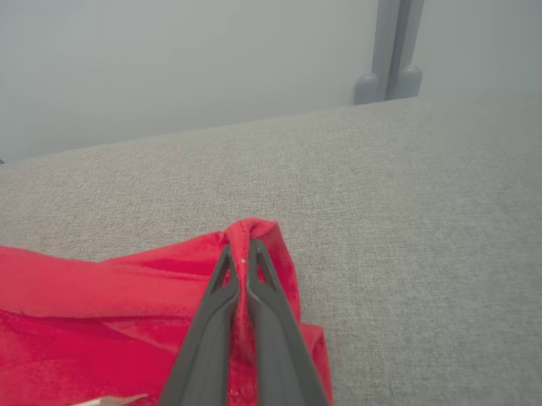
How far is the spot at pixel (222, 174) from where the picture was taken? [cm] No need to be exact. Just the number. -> 23
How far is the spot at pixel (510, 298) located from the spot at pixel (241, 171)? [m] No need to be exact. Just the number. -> 0.18
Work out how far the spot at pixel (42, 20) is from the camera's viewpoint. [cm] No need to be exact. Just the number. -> 44
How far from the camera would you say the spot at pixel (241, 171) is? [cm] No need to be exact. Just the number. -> 22
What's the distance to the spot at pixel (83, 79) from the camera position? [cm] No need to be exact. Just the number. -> 51
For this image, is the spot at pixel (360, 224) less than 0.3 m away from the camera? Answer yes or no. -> Yes.
